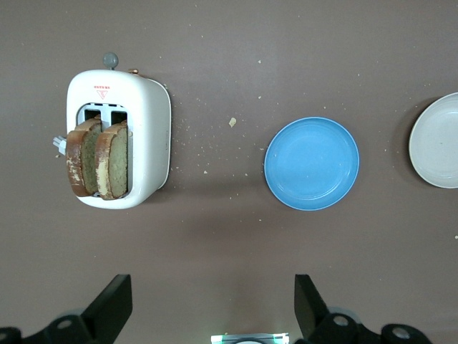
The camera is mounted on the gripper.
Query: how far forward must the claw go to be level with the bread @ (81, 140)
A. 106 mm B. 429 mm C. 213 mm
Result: C. 213 mm
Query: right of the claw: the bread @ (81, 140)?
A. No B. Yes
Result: A. No
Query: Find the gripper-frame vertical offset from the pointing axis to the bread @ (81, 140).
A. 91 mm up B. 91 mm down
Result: A. 91 mm up
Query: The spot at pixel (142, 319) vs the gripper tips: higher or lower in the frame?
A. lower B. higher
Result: A. lower
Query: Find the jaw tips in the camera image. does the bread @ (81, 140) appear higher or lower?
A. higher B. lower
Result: A. higher
